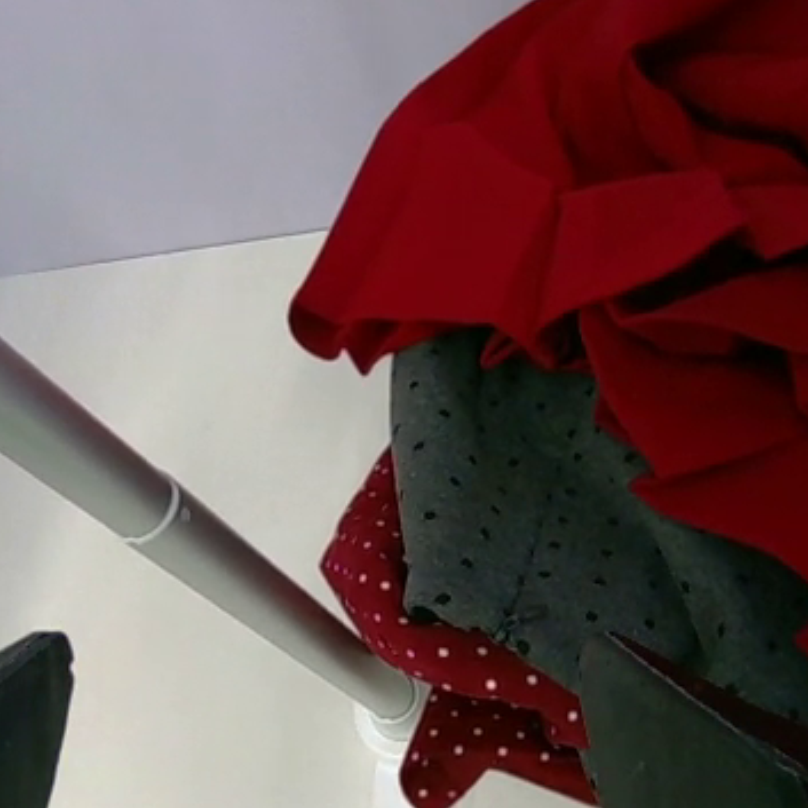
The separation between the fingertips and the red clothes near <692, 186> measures 25 centimeters.
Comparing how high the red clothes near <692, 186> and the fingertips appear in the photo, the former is higher.
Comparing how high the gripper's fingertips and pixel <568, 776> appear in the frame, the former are higher.
